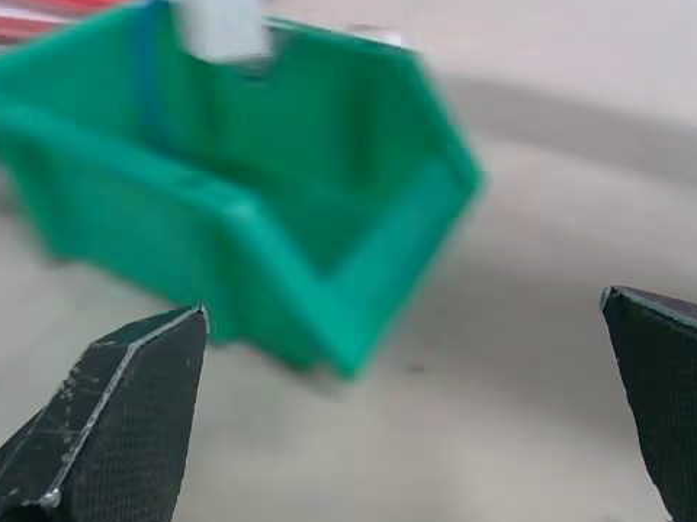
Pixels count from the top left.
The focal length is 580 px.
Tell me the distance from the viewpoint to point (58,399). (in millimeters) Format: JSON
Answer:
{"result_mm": 65}
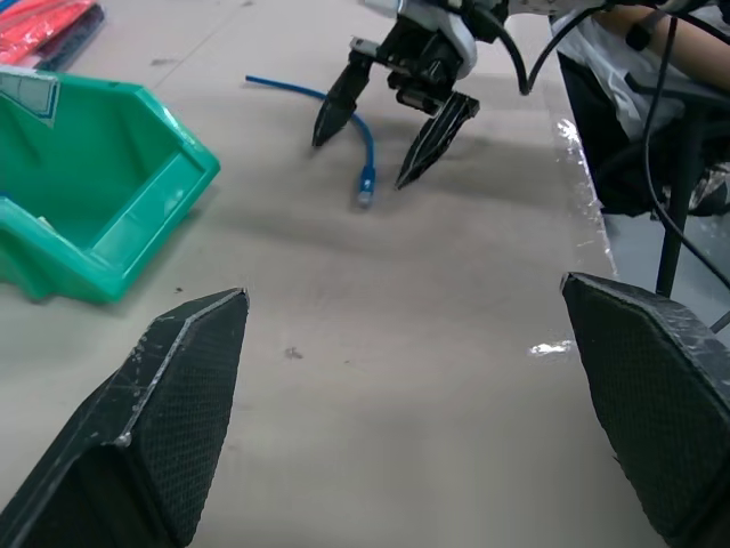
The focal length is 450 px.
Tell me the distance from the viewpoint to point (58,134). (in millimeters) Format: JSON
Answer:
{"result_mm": 275}
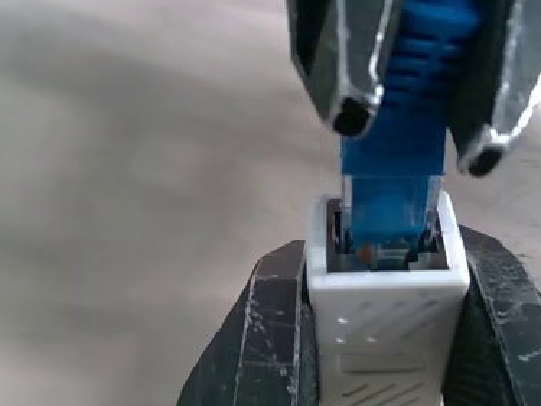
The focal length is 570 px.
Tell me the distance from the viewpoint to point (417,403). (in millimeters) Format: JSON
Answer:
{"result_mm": 86}
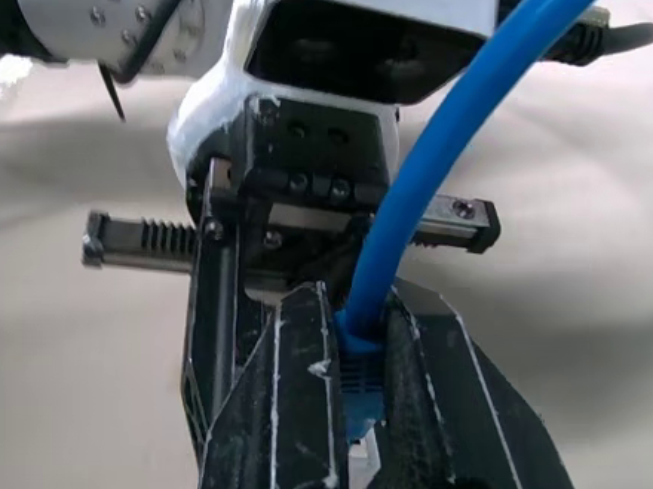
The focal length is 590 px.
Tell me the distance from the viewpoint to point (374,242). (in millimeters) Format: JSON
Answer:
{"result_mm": 78}
